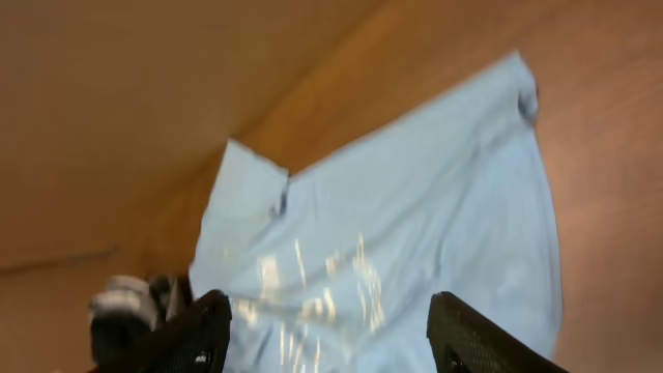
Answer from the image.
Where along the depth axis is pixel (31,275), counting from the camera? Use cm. That's 91.2 cm.
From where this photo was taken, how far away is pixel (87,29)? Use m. Estimated at 0.389 m.
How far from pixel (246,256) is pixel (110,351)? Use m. Looks like 0.345 m.
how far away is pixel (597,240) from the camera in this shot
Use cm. I'd say 32.5 cm.
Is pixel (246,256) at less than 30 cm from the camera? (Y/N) N
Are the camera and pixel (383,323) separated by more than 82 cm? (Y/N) N
